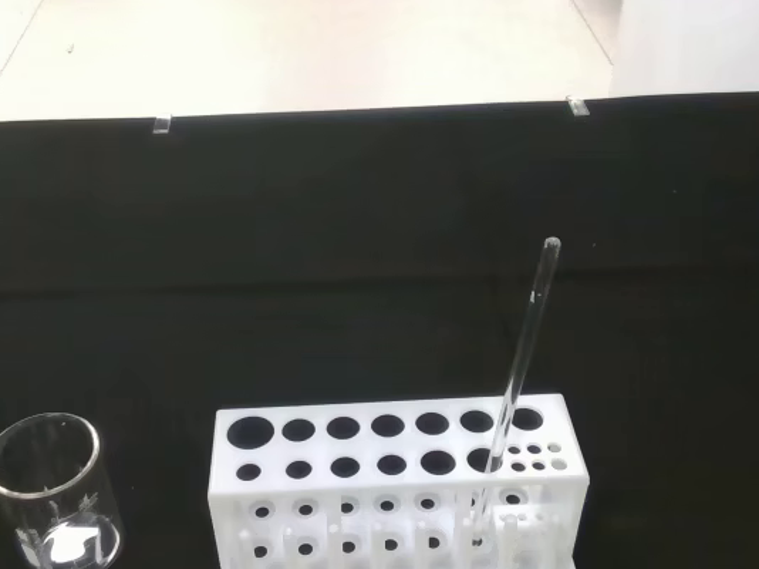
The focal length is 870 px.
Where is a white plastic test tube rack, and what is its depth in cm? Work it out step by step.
Pixel: (341, 501)
Opposite edges: (213, 516), (583, 498)
Size in pixels = √((583 - 213)² + (516 - 498)²) = 370 px
True size ≈ 22.7 cm
Depth = focal length × true size / size in pixels = 870 × 22.7 / 370 = 53.4 cm
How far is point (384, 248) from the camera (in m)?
0.858
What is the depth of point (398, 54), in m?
3.178
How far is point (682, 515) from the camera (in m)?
0.607
